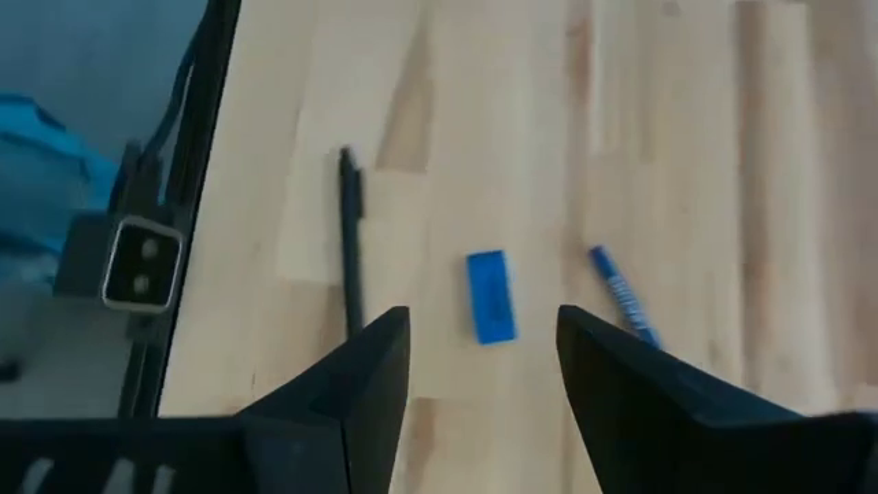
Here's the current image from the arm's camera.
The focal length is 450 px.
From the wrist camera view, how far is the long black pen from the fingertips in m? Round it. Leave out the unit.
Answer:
0.18
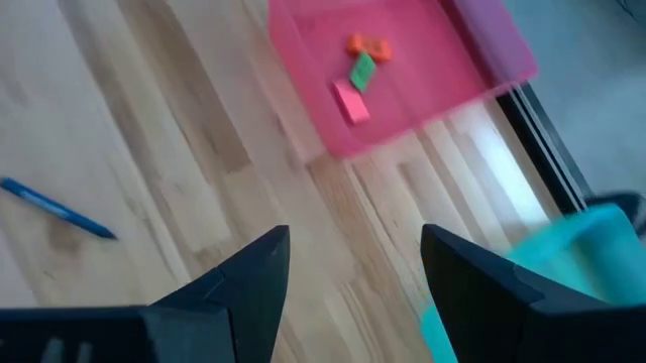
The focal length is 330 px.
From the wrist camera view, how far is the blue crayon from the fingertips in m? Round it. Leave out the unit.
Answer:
0.27
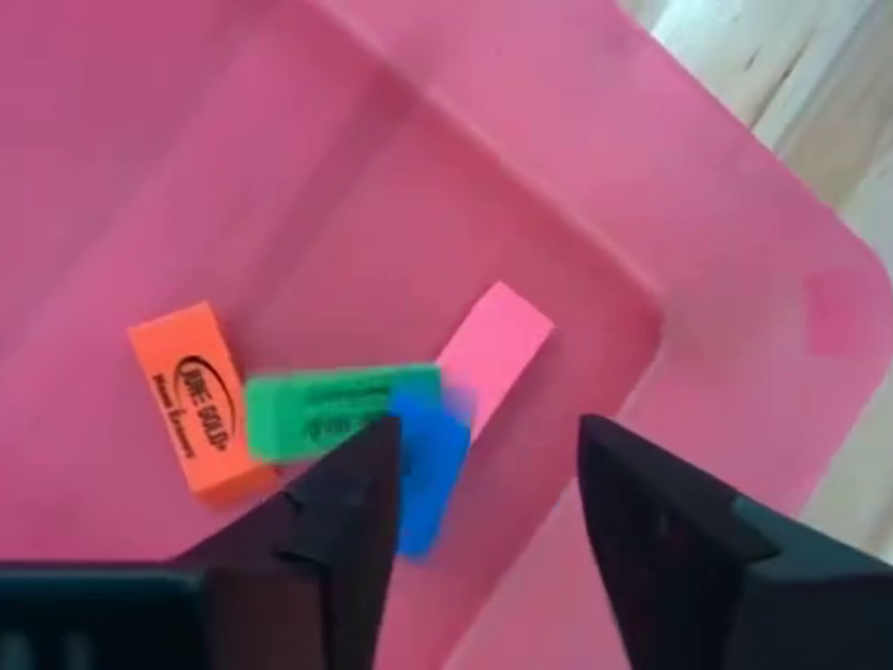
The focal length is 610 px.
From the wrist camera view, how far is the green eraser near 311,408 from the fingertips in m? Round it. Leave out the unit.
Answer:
0.06
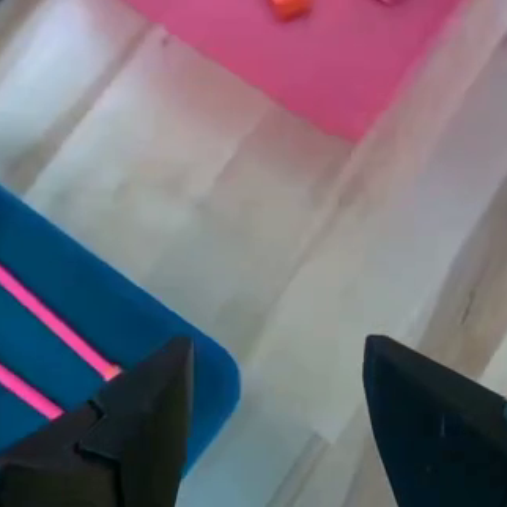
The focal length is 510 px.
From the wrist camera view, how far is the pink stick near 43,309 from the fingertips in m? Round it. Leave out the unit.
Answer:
0.21
